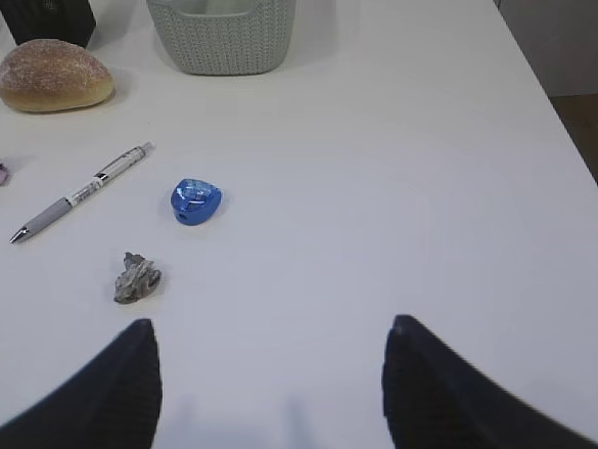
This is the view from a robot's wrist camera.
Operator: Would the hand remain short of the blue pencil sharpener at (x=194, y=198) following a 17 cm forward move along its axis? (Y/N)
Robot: Y
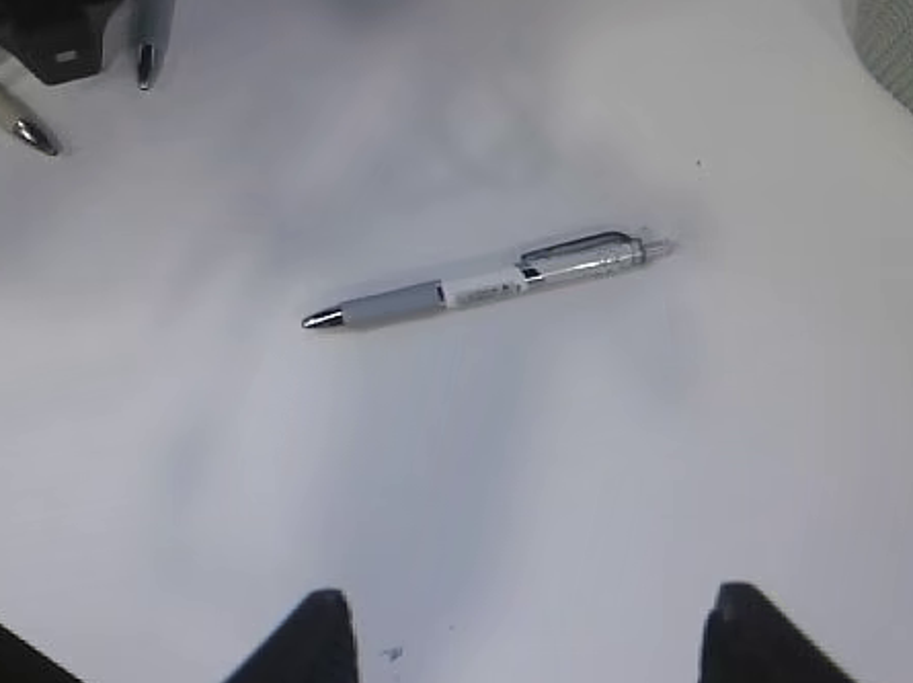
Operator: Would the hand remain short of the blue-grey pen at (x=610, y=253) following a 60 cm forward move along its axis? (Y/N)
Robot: N
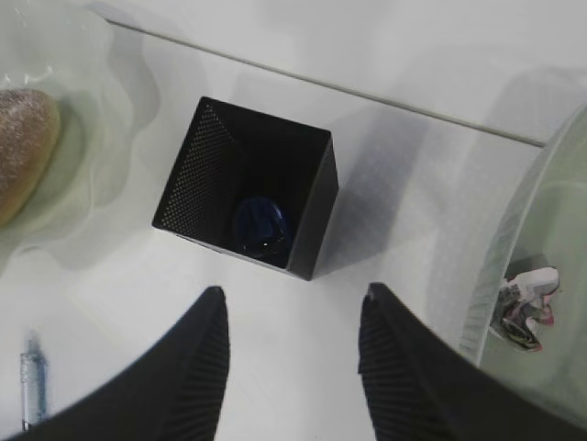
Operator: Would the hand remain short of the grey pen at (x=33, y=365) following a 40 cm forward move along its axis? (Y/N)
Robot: N
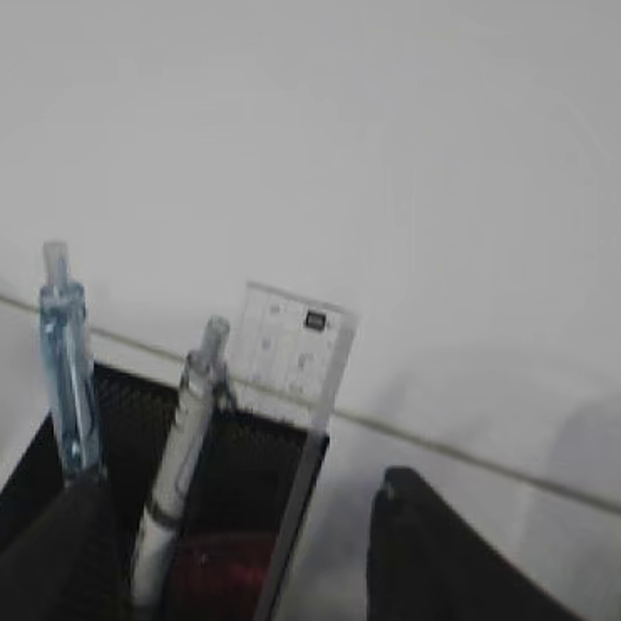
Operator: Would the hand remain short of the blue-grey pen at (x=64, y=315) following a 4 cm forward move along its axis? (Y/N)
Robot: Y
